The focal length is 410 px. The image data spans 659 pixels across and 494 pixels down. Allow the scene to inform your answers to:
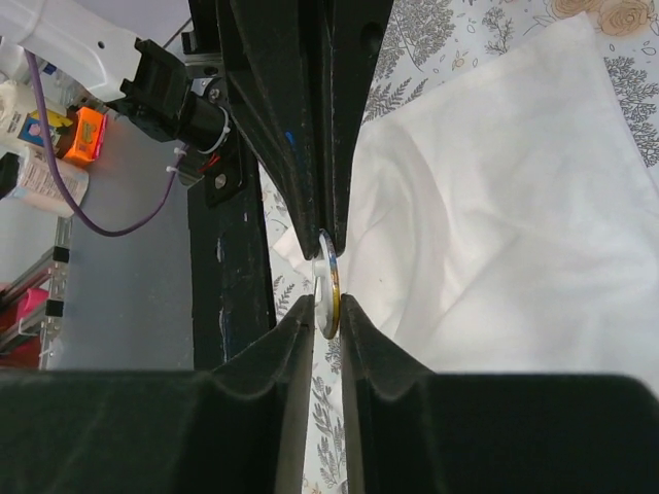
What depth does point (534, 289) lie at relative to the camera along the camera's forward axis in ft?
0.861

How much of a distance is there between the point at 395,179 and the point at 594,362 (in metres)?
0.196

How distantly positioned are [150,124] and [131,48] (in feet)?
0.244

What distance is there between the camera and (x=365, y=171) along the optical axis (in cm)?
37.2

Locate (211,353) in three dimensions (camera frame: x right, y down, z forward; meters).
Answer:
(-0.130, 0.113, 0.445)

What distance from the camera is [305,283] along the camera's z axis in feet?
1.273

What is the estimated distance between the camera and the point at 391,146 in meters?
0.359

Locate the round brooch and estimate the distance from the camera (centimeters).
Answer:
(328,276), 14.3 centimeters

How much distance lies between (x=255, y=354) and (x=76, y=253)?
0.796 metres

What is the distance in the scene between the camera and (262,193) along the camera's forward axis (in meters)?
0.460

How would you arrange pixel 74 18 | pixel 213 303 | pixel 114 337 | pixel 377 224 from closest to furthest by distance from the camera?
pixel 377 224
pixel 74 18
pixel 213 303
pixel 114 337

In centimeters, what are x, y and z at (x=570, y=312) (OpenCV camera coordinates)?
(14.9, 3.8, 24.8)

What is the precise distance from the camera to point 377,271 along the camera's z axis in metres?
0.321

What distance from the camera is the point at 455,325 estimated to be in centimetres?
27.0

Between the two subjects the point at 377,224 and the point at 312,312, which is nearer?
the point at 312,312

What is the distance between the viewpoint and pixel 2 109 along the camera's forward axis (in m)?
0.708

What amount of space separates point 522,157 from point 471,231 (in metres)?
0.064

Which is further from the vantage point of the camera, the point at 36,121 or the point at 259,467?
the point at 36,121
